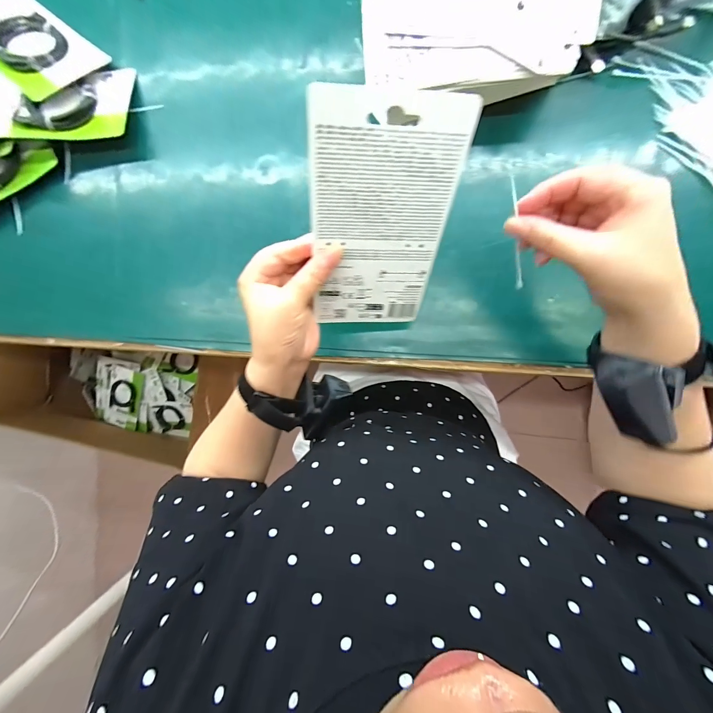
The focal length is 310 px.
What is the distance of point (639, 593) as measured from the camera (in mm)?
205

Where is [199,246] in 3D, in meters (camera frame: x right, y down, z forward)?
(-0.223, -0.156, 0.446)

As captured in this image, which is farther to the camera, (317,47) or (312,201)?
(317,47)

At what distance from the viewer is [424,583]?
184 millimetres

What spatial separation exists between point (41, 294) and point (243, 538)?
2.954 feet

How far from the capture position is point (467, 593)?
183 millimetres

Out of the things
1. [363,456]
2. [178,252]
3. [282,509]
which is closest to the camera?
[282,509]

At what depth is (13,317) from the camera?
86.0 centimetres

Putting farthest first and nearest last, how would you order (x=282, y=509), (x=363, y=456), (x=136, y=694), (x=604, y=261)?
(x=363, y=456) → (x=282, y=509) → (x=604, y=261) → (x=136, y=694)

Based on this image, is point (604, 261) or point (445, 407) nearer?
point (604, 261)

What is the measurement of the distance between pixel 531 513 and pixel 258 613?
0.21m

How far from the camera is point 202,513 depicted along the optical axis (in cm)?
27.6

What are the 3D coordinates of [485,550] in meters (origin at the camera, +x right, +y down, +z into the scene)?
(0.086, 0.129, 0.210)

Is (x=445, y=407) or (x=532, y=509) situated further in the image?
(x=445, y=407)

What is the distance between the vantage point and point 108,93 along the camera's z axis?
38.0 cm

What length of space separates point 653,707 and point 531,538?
3.34 inches

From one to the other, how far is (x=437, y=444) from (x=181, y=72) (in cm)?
52.0

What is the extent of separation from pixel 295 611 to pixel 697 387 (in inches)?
12.55

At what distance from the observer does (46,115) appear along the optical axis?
37.3cm

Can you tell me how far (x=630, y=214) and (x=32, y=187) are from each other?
0.64 m

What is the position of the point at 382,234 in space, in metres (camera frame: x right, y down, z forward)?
(0.020, -0.093, 0.241)

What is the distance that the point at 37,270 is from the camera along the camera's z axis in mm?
691

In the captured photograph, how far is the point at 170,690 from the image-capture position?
0.519 feet
